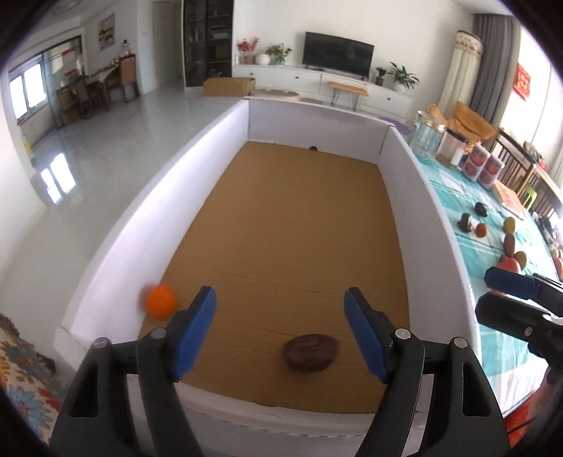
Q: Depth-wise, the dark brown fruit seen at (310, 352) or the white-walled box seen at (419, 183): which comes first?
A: The closer one is the dark brown fruit.
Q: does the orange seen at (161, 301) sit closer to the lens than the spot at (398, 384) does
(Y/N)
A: N
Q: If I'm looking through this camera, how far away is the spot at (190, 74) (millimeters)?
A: 2339 mm from the camera.
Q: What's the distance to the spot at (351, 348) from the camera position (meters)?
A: Depth: 0.184 m.
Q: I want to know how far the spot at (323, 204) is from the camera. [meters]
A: Roughly 0.314 m from the viewpoint.
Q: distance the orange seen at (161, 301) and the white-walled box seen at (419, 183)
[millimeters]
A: Straight line: 323 mm.
